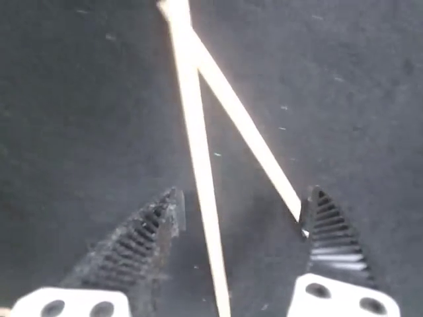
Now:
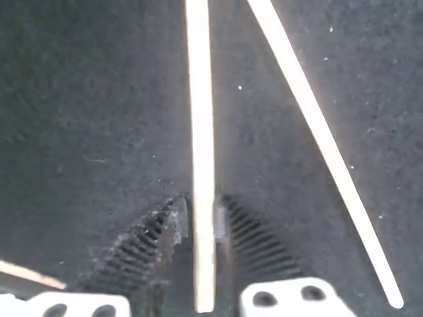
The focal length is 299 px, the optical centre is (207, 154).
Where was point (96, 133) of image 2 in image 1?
[102, 199]
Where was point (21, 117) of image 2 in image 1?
[41, 193]
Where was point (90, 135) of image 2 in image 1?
[97, 202]
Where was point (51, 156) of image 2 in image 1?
[66, 221]
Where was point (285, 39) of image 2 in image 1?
[244, 117]
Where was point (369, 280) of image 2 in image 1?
hidden
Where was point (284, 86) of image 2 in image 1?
[248, 150]
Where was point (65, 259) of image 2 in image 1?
hidden
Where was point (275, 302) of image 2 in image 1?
moved
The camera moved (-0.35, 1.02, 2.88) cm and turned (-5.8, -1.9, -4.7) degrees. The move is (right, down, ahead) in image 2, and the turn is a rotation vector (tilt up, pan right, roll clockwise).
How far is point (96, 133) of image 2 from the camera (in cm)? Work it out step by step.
Same point in image 1: (102, 199)
Lens distortion: small
Without the rotation = (102, 199) rotated by (5.8, 1.9, 4.7) degrees = (112, 160)
Disparity in y = 160 - 133 = 27 px
Pixels from centre = 160 - 154 = 6 px
Depth = (focal length * move down - pixels from centre * move ahead) / disparity = (299 * 1.02 - 6 * 2.88) / 27 = (304.98 - 17.28) / 27 = 287.7 / 27 = 10.7 cm
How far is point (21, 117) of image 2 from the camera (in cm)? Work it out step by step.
Same point in image 1: (41, 193)
Lens distortion: small
Without the rotation = (41, 193) rotated by (5.8, 1.9, 4.7) degrees = (53, 149)
Disparity in x = 53 - 21 = 32 px
Pixels from centre = 53 - 207 = -154 px
Depth = (focal length * move right - pixels from centre * move ahead) / disparity = (299 * (-0.35) - (-154) * 2.88) / 32 = (-104.65 - (-443.52)) / 32 = 338.87 / 32 = 10.6 cm
